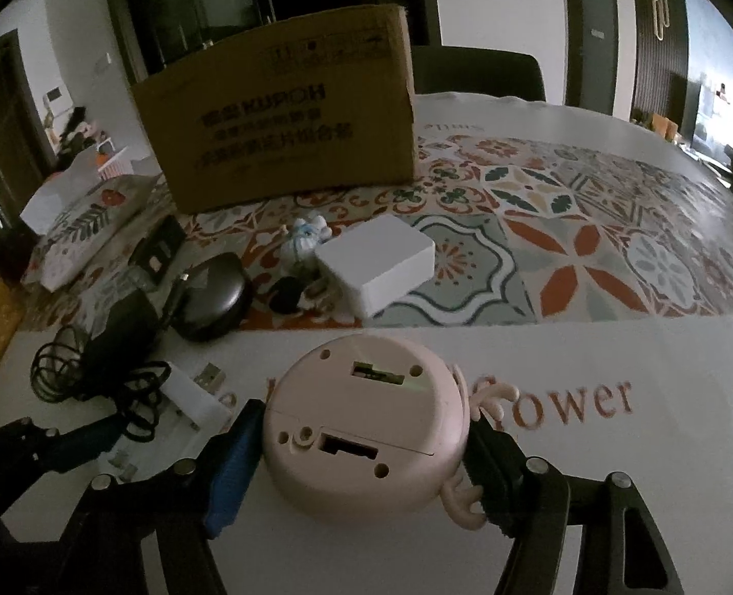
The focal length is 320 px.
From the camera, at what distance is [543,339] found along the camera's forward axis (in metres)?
0.138

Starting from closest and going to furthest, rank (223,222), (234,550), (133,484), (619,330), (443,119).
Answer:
(133,484), (234,550), (619,330), (223,222), (443,119)

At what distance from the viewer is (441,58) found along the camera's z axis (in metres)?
0.617

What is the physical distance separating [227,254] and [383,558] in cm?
17.5

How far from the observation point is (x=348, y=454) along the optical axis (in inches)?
3.14

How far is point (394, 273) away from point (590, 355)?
0.109m

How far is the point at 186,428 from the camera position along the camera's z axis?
0.414ft

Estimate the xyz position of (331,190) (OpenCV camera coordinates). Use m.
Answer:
(-0.029, -0.091, 0.258)

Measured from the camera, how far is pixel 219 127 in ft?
0.653

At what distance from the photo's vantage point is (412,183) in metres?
0.251

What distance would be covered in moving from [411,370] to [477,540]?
7.0 centimetres

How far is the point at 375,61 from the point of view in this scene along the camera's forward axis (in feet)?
0.545

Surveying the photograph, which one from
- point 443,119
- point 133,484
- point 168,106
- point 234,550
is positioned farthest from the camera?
point 443,119

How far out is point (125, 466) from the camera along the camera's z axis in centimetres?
11.1

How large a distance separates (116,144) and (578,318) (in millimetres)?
2195

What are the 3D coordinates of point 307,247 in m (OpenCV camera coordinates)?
(-0.032, -0.028, 0.169)

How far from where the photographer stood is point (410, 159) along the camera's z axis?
0.225 m

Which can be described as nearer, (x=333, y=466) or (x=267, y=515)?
(x=333, y=466)

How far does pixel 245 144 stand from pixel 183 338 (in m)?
0.153

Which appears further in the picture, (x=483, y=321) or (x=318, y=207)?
(x=318, y=207)

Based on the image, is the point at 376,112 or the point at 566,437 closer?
the point at 566,437

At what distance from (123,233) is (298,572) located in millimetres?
400

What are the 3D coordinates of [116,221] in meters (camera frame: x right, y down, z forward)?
(-0.311, -0.102, 0.295)
